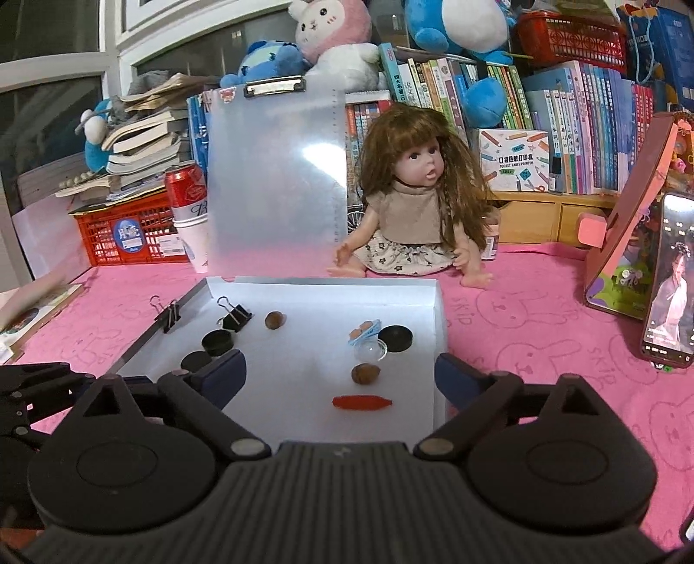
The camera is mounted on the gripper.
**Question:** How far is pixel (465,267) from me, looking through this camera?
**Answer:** 392 mm.

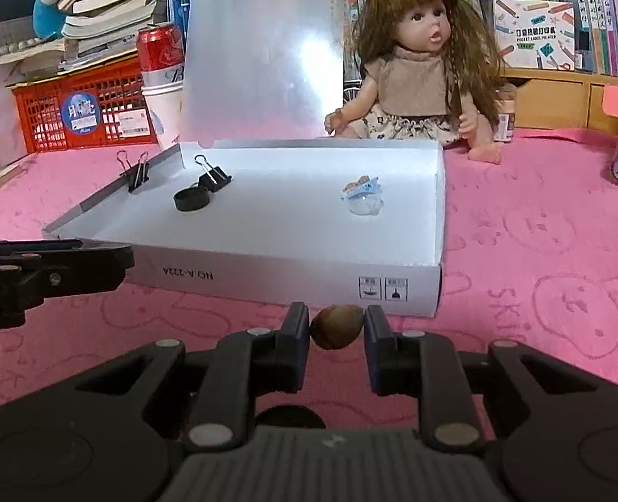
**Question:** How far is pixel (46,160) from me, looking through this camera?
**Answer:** 641 mm.

